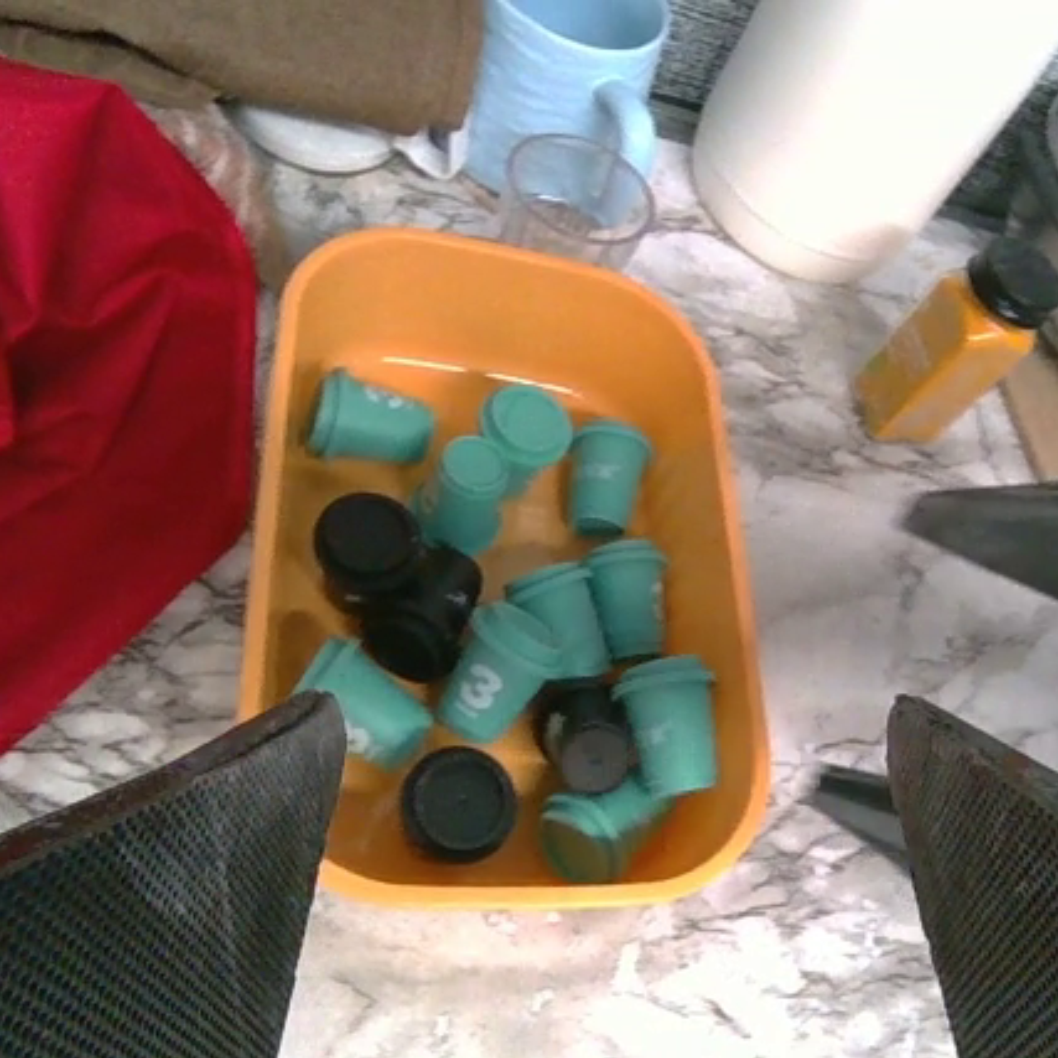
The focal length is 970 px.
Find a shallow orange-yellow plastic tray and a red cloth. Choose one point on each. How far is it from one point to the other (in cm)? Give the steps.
Shallow orange-yellow plastic tray: pixel (432, 315), depth: about 38.7 cm
Red cloth: pixel (40, 278), depth: about 31.5 cm
Gap in the image plane: about 11.5 cm
Depth gap = 38.7 - 31.5 = 7.2 cm
Distance = sqrt(gap in the image plane^2 + depth gap^2) = sqrt(11.5^2 + 7.2^2) = 13.6 cm
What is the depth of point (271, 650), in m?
0.295
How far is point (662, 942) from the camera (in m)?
0.344
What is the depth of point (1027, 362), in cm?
55.9
